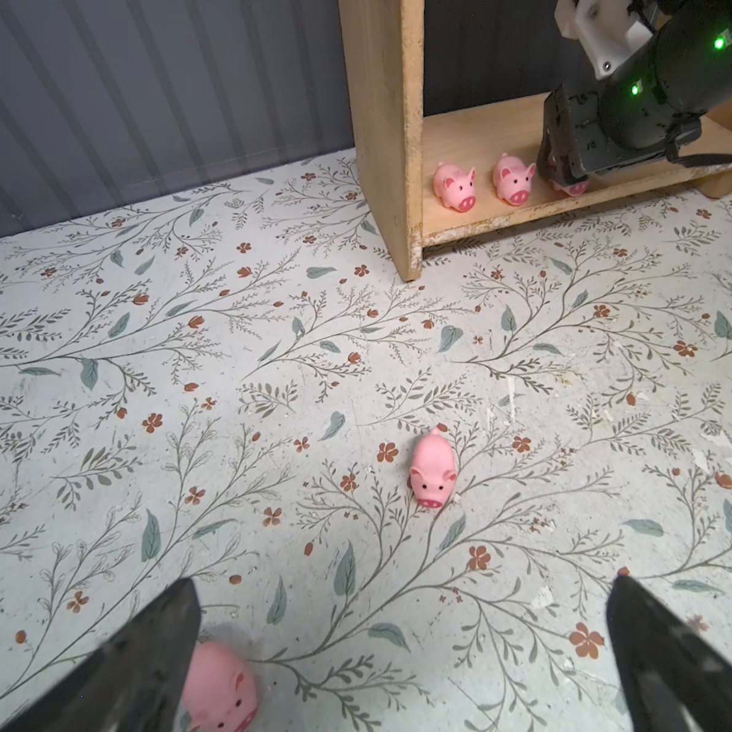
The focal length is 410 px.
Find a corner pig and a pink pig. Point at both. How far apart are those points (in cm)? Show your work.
Corner pig: pixel (513, 176), depth: about 36.8 cm
Pink pig: pixel (431, 468), depth: about 28.5 cm
Offset in the image plane: about 23.8 cm
Depth offset = 36.8 - 28.5 = 8.3 cm
Total distance = sqrt(offset in the image plane^2 + depth offset^2) = sqrt(23.8^2 + 8.3^2) = 25.2 cm
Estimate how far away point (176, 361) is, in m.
0.38
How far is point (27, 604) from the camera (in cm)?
26.8
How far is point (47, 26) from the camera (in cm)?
42.1
